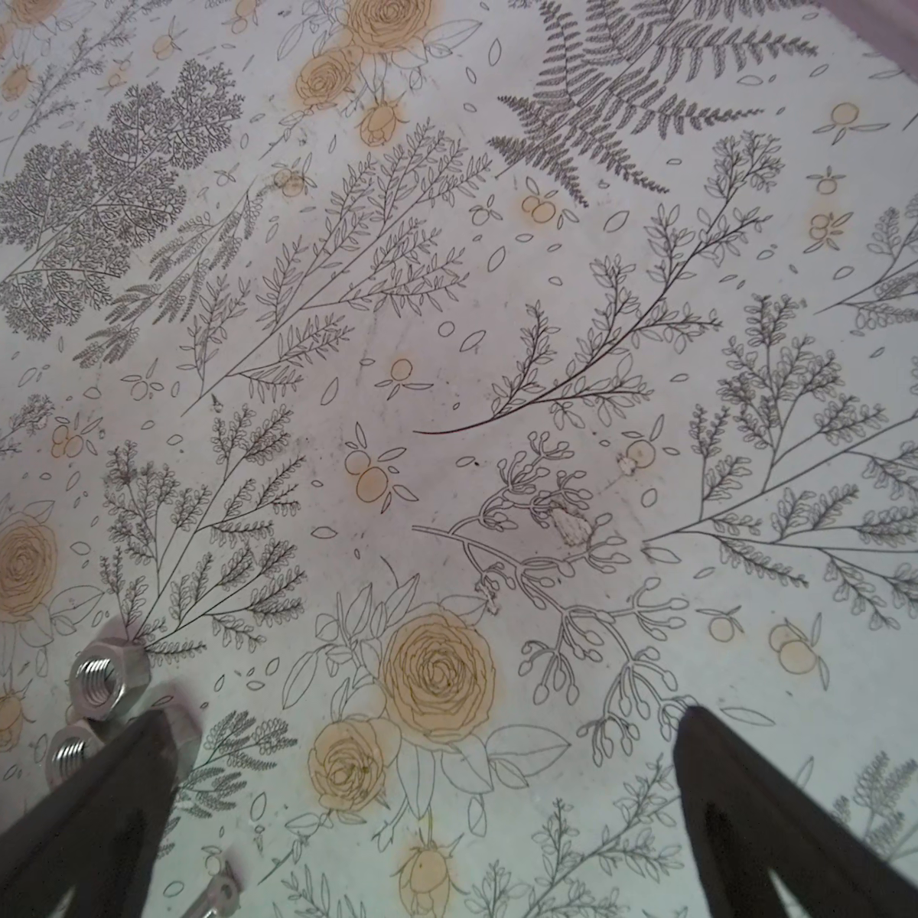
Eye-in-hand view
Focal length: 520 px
How much jaw opening does the silver nut at pixel 109,671 require (centimeters)? Answer in JSON. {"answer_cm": 2.7}
How far does the camera sit from the floral table cover at pixel 528,374 (centimeters)? Answer in JSON. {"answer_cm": 18.8}
From the camera, how far is the silver nut at pixel 109,671 (centimeters)? Answer in JSON. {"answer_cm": 19.4}
